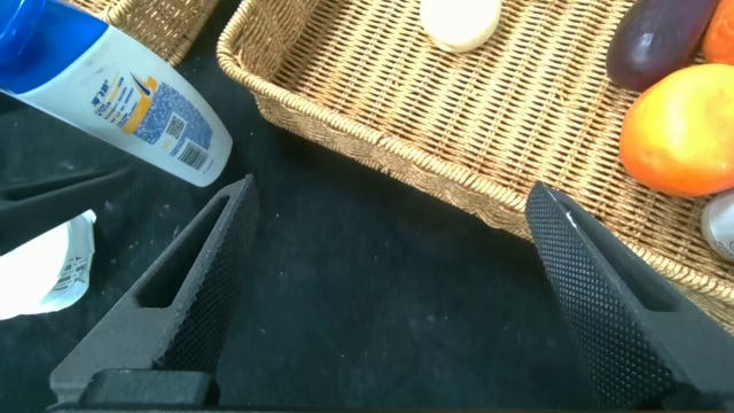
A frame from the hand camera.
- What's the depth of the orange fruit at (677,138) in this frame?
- ~7.9 inches
